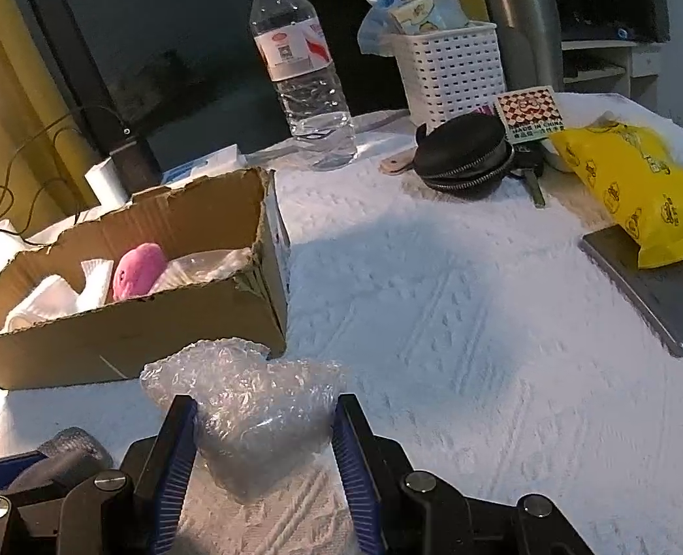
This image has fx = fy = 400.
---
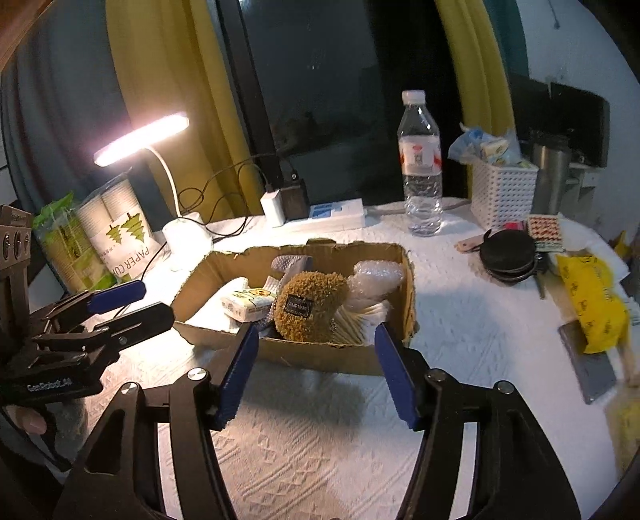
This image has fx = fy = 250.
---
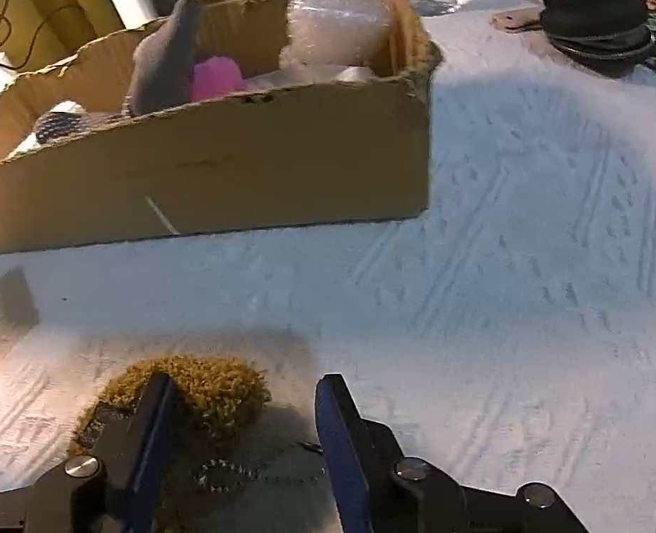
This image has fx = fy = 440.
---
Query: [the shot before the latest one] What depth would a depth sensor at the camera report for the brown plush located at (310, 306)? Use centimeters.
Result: approximately 20.4cm
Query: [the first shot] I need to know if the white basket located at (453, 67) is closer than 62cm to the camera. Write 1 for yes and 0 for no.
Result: 1
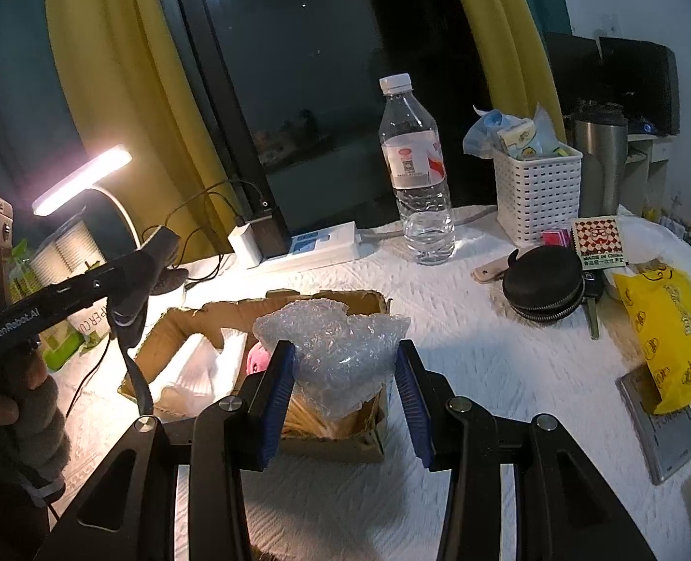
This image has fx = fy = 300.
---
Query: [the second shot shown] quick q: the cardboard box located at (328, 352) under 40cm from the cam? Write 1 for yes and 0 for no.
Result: 1
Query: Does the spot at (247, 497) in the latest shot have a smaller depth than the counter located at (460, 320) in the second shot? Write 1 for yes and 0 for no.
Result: 1
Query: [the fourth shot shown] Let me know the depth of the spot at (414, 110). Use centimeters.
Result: approximately 25.9cm
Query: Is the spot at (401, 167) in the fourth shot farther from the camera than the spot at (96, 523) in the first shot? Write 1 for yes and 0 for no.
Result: 1
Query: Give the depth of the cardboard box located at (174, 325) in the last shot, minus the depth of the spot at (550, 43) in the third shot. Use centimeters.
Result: 5.9cm
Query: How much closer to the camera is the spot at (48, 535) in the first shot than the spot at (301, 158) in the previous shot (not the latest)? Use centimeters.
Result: 9.8cm
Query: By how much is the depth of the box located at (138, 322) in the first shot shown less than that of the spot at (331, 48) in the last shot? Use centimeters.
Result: 45.8cm
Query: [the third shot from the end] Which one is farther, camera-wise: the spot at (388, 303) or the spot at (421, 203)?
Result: the spot at (421, 203)
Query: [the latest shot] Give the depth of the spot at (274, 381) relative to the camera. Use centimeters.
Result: approximately 9.1cm
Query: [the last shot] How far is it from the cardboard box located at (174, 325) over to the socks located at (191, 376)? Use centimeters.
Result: approximately 10.1cm
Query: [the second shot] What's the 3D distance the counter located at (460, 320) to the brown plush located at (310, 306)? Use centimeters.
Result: approximately 16.8cm
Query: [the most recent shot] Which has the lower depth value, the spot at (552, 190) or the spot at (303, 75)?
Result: the spot at (552, 190)
